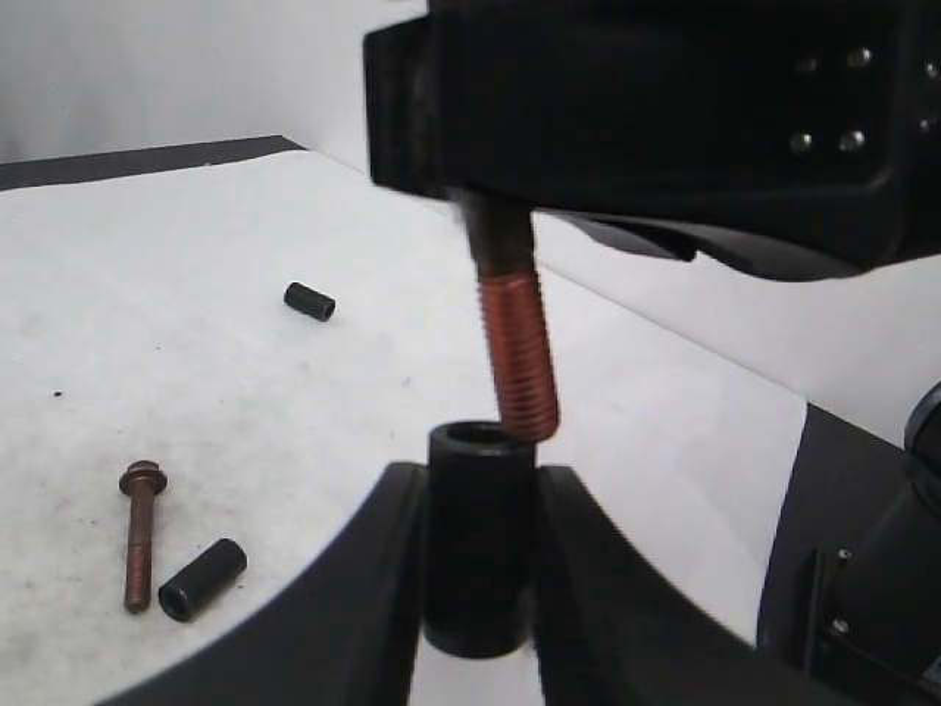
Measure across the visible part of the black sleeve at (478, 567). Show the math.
True size ≈ 3.5 cm
Opposite edges: (475, 658), (484, 421)
Size in pixels = √((484 - 475)² + (658 - 421)²) = 237 px
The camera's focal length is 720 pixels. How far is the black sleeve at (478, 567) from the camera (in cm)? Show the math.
Depth = focal length × true size / size in pixels = 720 × 3.5 / 237 = 10.6 cm
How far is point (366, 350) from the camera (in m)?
0.51
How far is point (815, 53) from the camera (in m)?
0.09
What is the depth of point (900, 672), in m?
0.37
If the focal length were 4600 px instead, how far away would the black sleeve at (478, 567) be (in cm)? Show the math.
Depth = focal length × true size / size in pixels = 4600 × 3.5 / 237 = 67.9 cm
